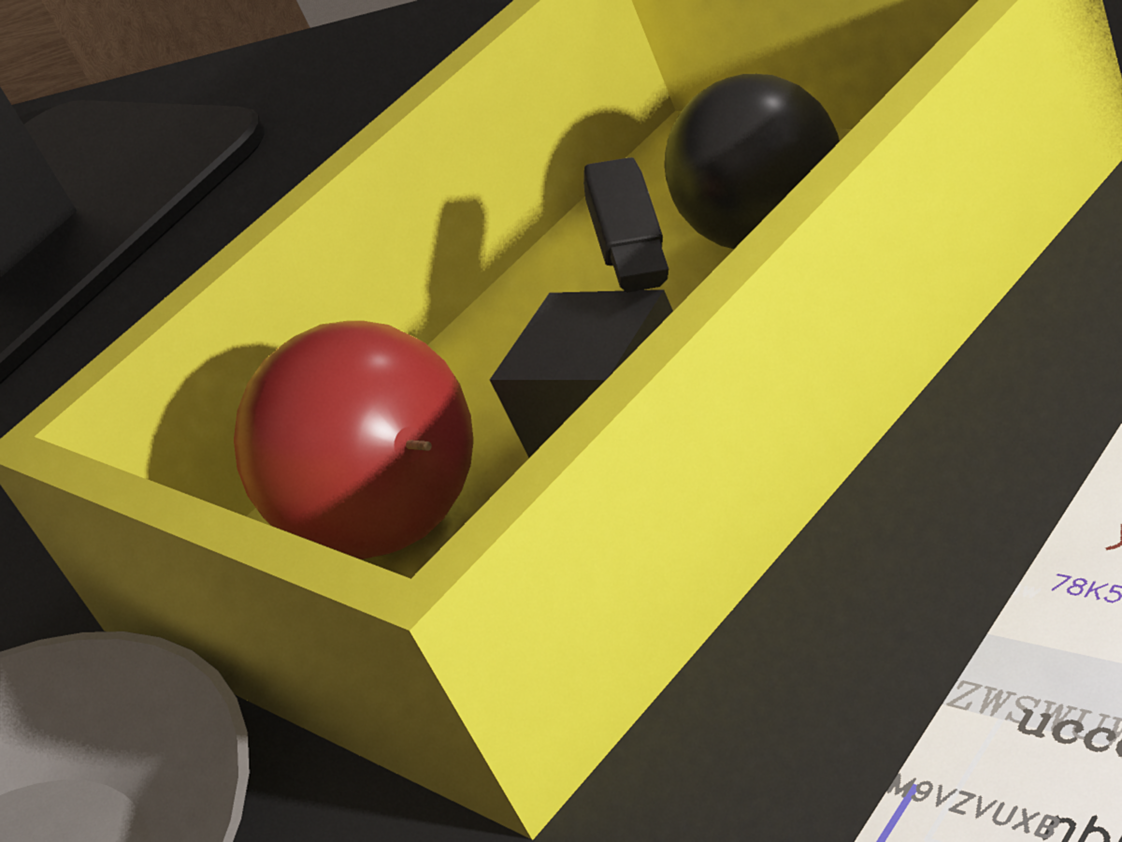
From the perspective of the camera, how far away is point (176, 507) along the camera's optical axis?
1.754 ft

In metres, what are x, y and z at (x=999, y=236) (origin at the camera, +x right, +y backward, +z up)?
(0.129, -0.590, 0.054)

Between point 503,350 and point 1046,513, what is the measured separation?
0.707 ft

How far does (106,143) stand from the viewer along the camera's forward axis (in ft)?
3.03

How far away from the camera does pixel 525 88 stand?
27.65 inches

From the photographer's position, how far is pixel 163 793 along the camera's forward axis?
1.817ft

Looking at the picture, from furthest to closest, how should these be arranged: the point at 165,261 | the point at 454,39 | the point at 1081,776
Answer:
the point at 454,39, the point at 165,261, the point at 1081,776

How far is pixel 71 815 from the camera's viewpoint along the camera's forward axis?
0.57 m

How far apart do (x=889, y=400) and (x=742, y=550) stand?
68 millimetres

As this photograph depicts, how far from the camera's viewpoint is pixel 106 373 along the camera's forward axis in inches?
23.92

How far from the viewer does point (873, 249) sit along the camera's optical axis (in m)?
0.55

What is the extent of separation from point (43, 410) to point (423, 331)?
0.14 metres

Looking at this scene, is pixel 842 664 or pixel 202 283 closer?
pixel 842 664

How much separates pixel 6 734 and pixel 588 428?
0.22 meters

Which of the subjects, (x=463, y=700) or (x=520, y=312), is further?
(x=520, y=312)

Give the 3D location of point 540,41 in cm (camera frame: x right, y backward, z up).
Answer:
(-0.7, -70.3, 13.2)

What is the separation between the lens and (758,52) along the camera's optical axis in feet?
2.31

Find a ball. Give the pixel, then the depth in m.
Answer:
(743, 152), 0.621 m
